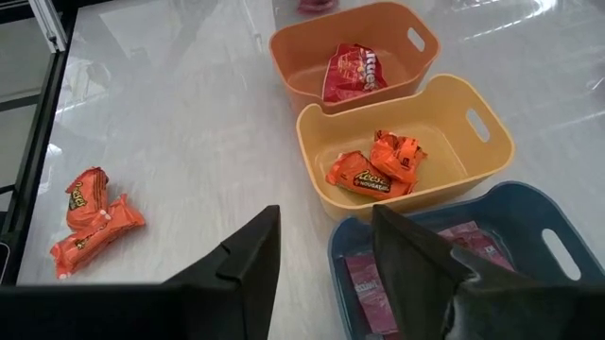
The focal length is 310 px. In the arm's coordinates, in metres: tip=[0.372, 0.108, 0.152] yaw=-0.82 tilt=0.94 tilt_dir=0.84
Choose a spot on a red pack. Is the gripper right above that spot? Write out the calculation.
Red pack: at (354, 74)
Going straight down, the gripper lands at: (338, 283)
Offset right in the picture ≈ 0.030 m
Offset up in the picture ≈ 0.220 m
Picture right, in the arm's axes = (cos(yaw), sin(yaw)) = (cos(-0.82), sin(-0.82)) = (0.682, -0.731)
Picture up, in the arm's axes = (-sin(yaw), cos(yaw)) = (0.731, 0.682)
Move = offset right × picture right + offset up × picture up = 0.030 × (0.682, -0.731) + 0.220 × (0.731, 0.682) = (0.181, 0.128) m
Goal = tip + move = (0.372, 0.108) + (0.181, 0.128) = (0.553, 0.236) m
Distance to move = √(0.181² + 0.128²) = 0.222 m
Lined up (within 0.02 m)? 0.222 ≥ 0.02, so no
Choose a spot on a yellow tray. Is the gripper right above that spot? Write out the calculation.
Yellow tray: at (444, 116)
Going straight down, the gripper lands at: (338, 283)
Offset right in the picture ≈ 0.109 m
Offset up in the picture ≈ 0.155 m
Picture right, in the arm's axes = (cos(yaw), sin(yaw)) = (cos(-0.82), sin(-0.82)) = (0.682, -0.731)
Picture up, in the arm's axes = (-sin(yaw), cos(yaw)) = (0.731, 0.682)
Move = offset right × picture right + offset up × picture up = 0.109 × (0.682, -0.731) + 0.155 × (0.731, 0.682) = (0.188, 0.026) m
Goal = tip + move = (0.372, 0.108) + (0.188, 0.026) = (0.560, 0.134) m
Distance to move = √(0.188² + 0.026²) = 0.190 m
Lined up (within 0.02 m)? 0.190 ≥ 0.02, so no
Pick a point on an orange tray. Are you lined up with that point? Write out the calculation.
Orange tray: at (376, 25)
Going straight down, the gripper lands at: (338, 283)
Offset right in the picture ≈ 0.061 m
Offset up in the picture ≈ 0.279 m
Picture right, in the arm's axes = (cos(yaw), sin(yaw)) = (cos(-0.82), sin(-0.82)) = (0.682, -0.731)
Picture up, in the arm's axes = (-sin(yaw), cos(yaw)) = (0.731, 0.682)
Move = offset right × picture right + offset up × picture up = 0.061 × (0.682, -0.731) + 0.279 × (0.731, 0.682) = (0.246, 0.146) m
Goal = tip + move = (0.372, 0.108) + (0.246, 0.146) = (0.618, 0.254) m
Distance to move = √(0.246² + 0.146²) = 0.286 m
Lined up (within 0.02 m)? 0.286 ≥ 0.02, so no
